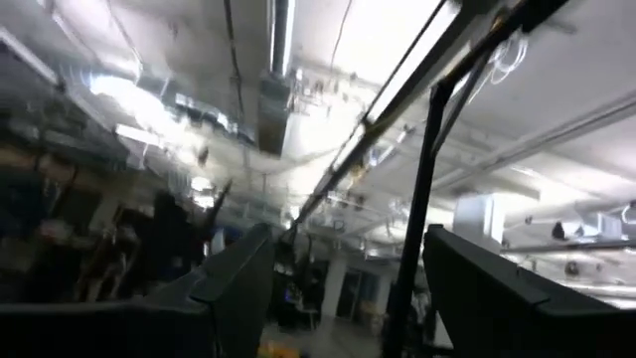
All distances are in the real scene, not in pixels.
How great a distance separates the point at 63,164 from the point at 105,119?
2.838 feet

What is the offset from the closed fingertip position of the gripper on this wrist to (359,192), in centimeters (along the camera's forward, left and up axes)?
(403.8, -48.3, -11.2)

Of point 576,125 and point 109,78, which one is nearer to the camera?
point 576,125

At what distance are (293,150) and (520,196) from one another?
2397 millimetres

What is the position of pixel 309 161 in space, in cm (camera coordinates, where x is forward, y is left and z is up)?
(367.0, 12.8, 23.4)

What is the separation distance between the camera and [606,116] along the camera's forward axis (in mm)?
2090

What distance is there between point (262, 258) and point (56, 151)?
5181mm

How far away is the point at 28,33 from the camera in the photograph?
2.79 m

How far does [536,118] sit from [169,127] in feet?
11.88

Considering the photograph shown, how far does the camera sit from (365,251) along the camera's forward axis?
4267mm

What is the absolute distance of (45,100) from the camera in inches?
133.96

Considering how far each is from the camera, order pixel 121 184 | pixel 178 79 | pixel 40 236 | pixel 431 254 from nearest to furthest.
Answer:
pixel 431 254 → pixel 178 79 → pixel 40 236 → pixel 121 184

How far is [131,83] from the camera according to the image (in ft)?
10.34

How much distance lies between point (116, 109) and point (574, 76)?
4.19 m

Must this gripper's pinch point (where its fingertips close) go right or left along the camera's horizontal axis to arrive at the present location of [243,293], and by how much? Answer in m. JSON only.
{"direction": "left", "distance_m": 0.028}

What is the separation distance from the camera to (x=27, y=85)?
3.21m

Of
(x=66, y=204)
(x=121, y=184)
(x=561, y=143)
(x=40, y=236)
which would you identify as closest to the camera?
(x=561, y=143)

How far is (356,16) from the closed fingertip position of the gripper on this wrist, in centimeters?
201.6

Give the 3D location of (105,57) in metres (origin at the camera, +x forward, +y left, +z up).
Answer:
(2.898, 1.956, 1.137)

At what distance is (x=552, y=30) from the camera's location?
5.661 ft

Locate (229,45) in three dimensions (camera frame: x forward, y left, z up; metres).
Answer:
(2.390, 0.685, 1.021)

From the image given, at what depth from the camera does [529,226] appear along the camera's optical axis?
12.102 ft

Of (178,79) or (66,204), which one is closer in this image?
(178,79)

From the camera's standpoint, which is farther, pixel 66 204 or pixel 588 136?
pixel 66 204

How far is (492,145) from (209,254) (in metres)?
2.47

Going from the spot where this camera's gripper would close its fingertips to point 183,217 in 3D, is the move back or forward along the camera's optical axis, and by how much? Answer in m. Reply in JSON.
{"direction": "forward", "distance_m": 1.179}

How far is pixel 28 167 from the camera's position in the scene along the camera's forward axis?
3781mm
